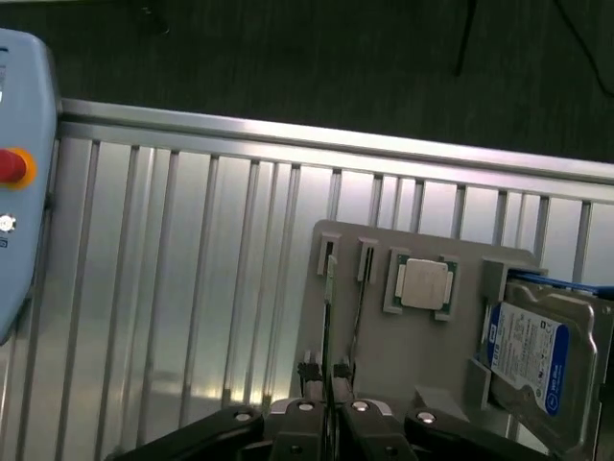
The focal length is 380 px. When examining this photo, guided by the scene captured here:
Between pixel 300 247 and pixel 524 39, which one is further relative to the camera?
pixel 524 39

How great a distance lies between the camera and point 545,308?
0.845 feet

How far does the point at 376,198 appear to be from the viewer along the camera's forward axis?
36.3 cm

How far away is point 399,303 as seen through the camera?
34.0cm

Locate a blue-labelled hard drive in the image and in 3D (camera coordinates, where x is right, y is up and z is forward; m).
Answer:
(529, 358), at (0.159, -0.088, 0.267)

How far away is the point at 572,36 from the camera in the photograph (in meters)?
1.194

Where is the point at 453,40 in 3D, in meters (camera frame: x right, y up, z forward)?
(0.468, 0.617, 1.191)

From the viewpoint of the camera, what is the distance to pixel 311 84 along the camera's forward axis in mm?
1190

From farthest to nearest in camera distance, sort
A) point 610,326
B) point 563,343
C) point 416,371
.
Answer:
point 416,371 → point 563,343 → point 610,326

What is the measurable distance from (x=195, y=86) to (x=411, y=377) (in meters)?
1.133

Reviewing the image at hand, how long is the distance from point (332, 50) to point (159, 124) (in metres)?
0.985

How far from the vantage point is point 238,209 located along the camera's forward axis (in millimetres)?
362

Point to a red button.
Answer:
[11, 166]

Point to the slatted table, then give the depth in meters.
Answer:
(192, 288), 0.363 meters

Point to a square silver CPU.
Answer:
(423, 283)

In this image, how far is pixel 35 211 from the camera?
32.8cm

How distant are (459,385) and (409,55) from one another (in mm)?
1116

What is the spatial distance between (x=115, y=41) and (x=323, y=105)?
70.5 centimetres

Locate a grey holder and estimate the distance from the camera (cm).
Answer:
(385,347), 35.0 cm

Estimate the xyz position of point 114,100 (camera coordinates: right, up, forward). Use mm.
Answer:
(-615, 432, 1202)

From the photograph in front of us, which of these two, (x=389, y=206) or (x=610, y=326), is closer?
(x=610, y=326)

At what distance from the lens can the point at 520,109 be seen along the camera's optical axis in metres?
1.183
